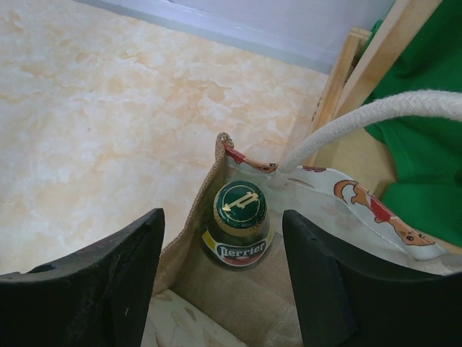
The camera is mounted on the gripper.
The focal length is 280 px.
Between the canvas bag and the white handle, the lens is nearest to the white handle.
The breadth of the green cap is about 2.7 cm.
